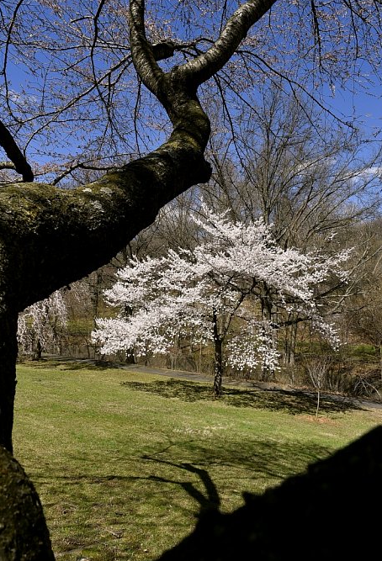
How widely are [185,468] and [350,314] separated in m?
13.0

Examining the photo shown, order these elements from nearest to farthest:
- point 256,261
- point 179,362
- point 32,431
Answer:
point 32,431, point 256,261, point 179,362

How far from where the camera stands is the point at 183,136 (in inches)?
85.9

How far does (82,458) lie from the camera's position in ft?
22.3

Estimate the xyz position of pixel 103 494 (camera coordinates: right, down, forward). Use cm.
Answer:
(-114, 276, 544)

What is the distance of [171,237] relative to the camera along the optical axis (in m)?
19.1

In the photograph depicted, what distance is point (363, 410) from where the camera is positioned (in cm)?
1353

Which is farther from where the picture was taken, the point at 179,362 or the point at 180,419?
the point at 179,362

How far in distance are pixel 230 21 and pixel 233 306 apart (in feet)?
46.5

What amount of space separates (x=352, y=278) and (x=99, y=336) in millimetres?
11262

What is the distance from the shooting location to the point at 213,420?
10585 mm

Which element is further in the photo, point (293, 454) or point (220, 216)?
point (220, 216)

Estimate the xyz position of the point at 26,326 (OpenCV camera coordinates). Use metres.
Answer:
(-8.32, 2.28, 20.10)

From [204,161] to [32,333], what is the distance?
67.8ft

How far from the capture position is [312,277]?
1424 centimetres

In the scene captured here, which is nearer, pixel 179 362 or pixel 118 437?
pixel 118 437

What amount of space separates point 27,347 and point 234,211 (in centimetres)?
1335

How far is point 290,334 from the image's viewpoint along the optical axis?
18.1 metres

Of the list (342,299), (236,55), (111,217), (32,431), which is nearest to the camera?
(111,217)

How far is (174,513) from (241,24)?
5154 millimetres

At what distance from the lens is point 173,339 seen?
57.6 ft

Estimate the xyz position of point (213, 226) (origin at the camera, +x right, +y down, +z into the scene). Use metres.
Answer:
(0.97, -2.39, 17.13)

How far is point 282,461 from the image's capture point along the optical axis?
24.9 ft
